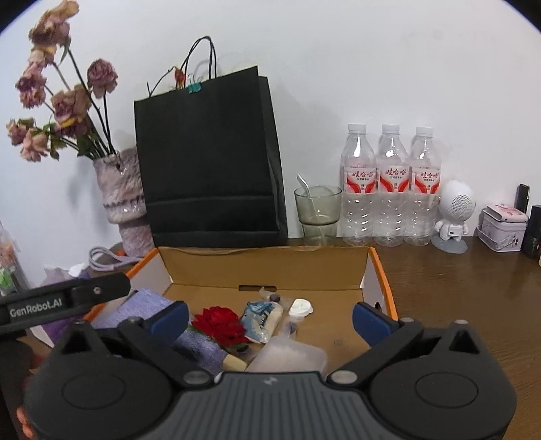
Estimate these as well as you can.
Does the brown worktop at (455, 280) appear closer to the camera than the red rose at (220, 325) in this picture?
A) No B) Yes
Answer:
A
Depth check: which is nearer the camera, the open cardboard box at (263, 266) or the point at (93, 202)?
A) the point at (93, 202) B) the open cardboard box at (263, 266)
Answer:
B
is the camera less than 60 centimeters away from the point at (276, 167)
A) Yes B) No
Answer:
A
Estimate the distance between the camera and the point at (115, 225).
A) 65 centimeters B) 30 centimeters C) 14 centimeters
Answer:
A
